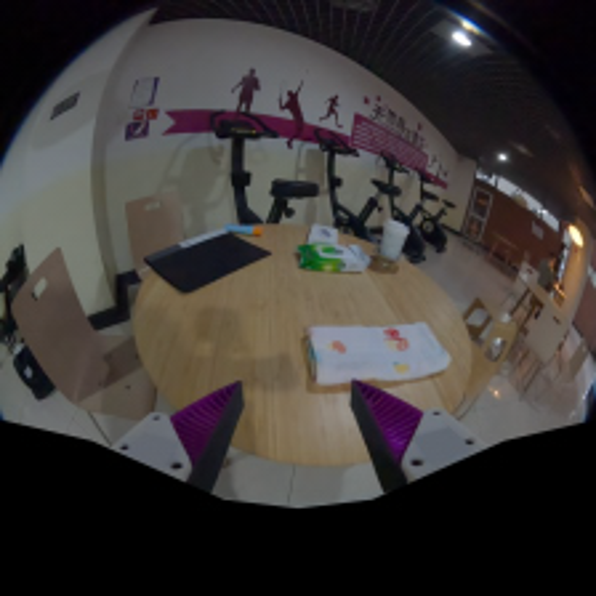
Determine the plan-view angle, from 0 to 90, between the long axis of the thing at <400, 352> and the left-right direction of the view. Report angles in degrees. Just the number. 10
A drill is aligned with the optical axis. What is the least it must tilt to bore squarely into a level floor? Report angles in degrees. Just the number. 55
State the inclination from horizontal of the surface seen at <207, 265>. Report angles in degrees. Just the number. 3
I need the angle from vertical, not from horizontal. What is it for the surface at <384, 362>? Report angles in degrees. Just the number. 88
